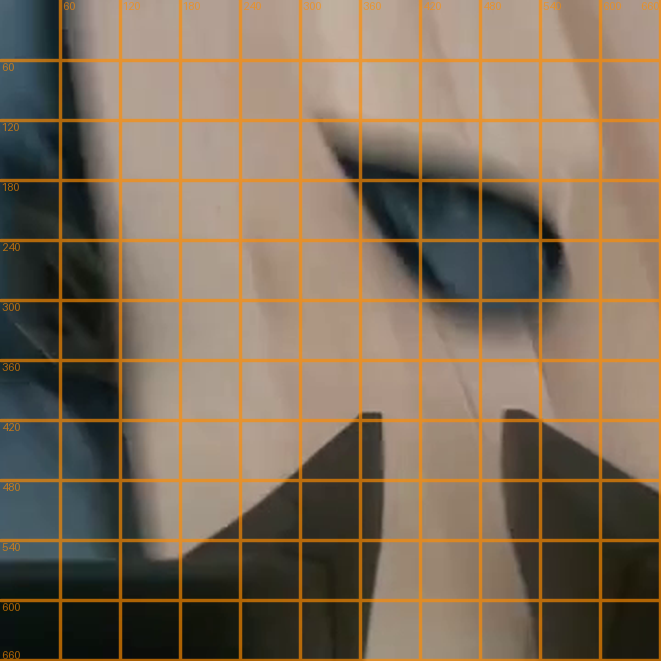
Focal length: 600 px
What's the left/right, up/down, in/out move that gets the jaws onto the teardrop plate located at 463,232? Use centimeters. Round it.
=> right 1, up 2, forward 11
